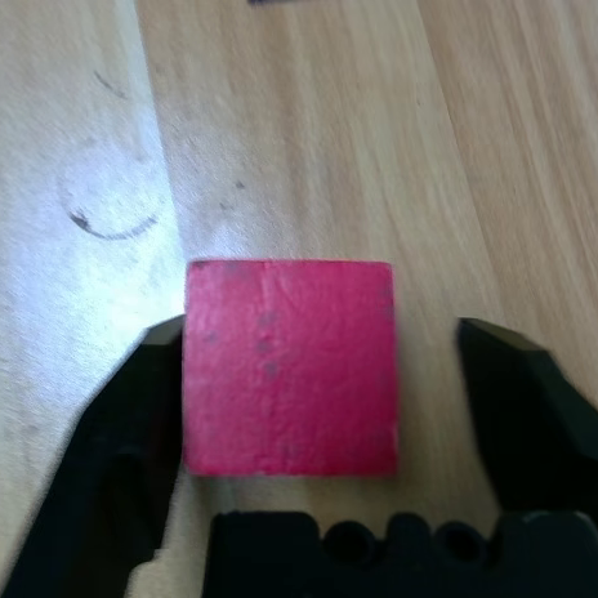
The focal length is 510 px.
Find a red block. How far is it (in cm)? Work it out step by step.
Position in the image: (290, 367)
Edge pixels: (290, 260), (290, 474)
Size in the image = 474 - 260 = 214 px
True size ≈ 4.0 cm
Depth = focal length × true size / size in the image = 510 × 4.0 / 214 = 9.5 cm
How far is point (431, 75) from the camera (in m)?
0.146
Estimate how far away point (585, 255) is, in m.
0.136
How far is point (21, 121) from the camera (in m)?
0.140
